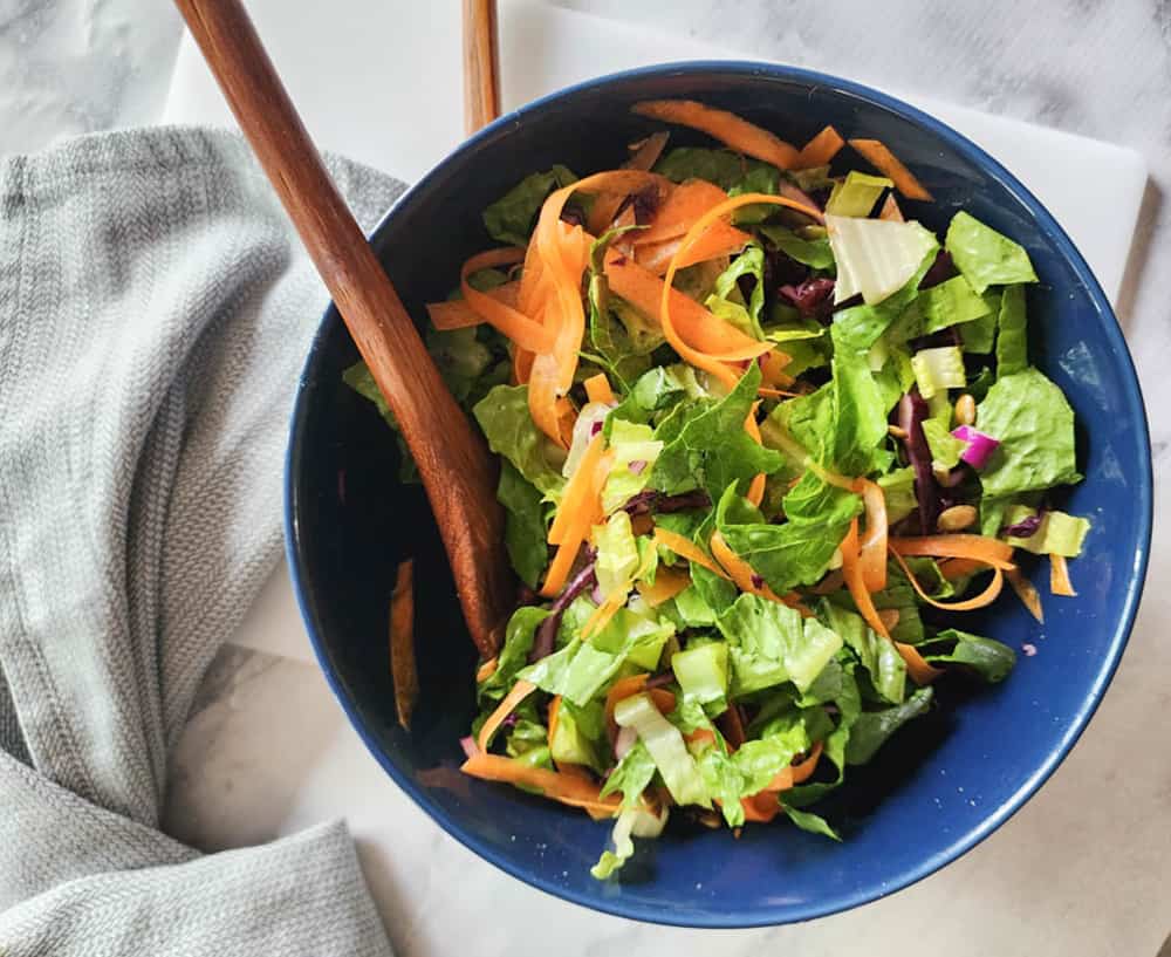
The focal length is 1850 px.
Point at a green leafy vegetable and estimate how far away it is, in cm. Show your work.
Pixel: (716, 444)
Endpoints: (661, 490), (759, 384)
Apparent size = √((759 − 661)² + (490 − 384)²) = 144 px
Actual size ≈ 4.1 cm
Distance = focal length × actual size / apparent size = 1850 × 4.1 / 144 = 52.7 cm
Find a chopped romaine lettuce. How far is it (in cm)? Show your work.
Pixel: (1027, 435)
Endpoints: (1025, 369), (1029, 491)
Apparent size = √((1029 − 1025)² + (491 − 369)²) = 122 px
Actual size ≈ 3.5 cm
Distance = focal length × actual size / apparent size = 1850 × 3.5 / 122 = 53.1 cm
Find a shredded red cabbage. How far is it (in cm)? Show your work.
Pixel: (919, 458)
Endpoints: (911, 389), (932, 533)
Apparent size = √((932 − 911)² + (533 − 389)²) = 146 px
Actual size ≈ 4.3 cm
Distance = focal length × actual size / apparent size = 1850 × 4.3 / 146 = 54.5 cm
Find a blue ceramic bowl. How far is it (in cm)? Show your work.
Pixel: (931, 754)
Endpoints: (293, 421), (1118, 649)
Apparent size = √((1118 − 293)² + (649 − 421)²) = 856 px
Actual size ≈ 25.2 cm
Distance = focal length × actual size / apparent size = 1850 × 25.2 / 856 = 54.5 cm
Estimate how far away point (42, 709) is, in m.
0.617
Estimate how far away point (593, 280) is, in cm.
54.6
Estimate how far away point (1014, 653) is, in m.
0.550
